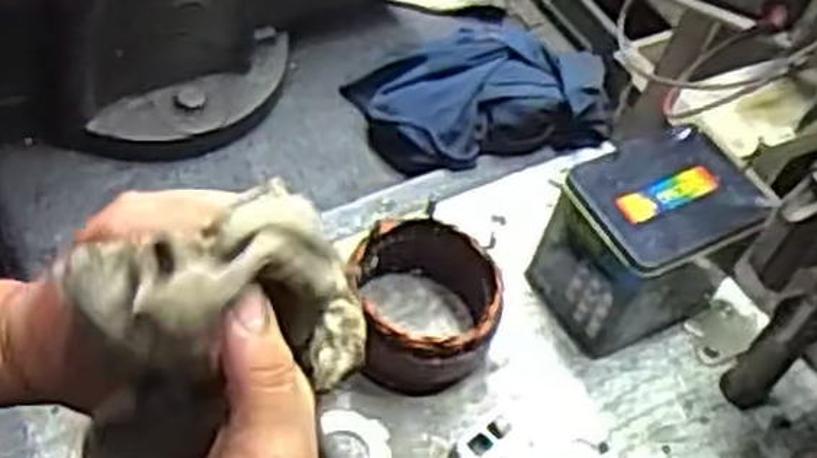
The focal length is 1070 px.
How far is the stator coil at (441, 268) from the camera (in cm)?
78.0
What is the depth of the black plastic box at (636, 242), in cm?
79.7
